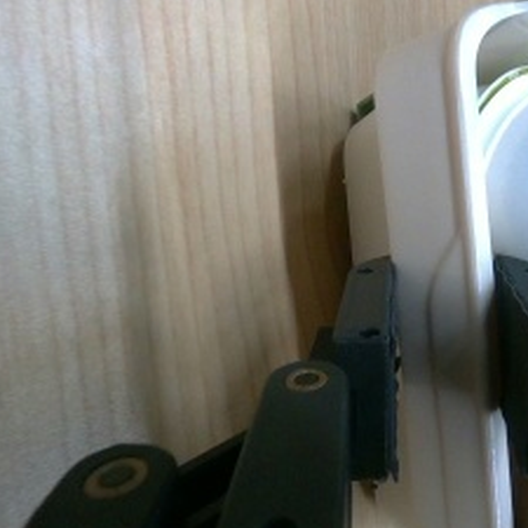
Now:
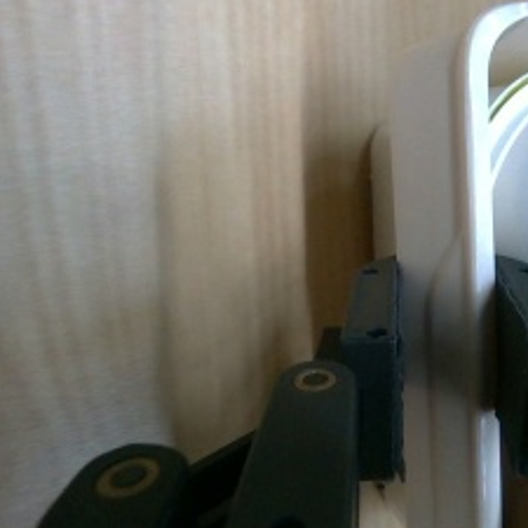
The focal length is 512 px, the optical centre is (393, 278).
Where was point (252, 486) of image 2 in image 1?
on the gripper
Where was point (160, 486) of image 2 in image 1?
on the gripper
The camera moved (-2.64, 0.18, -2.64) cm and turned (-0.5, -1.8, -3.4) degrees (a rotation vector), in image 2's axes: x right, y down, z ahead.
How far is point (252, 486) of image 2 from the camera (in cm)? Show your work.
Same point in image 1: it moves with the camera, so can't triangulate
Estimated depth ≈ 5.2 cm
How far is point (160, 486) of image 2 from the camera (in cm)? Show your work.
Same point in image 1: it moves with the camera, so can't triangulate
Estimated depth ≈ 5.4 cm
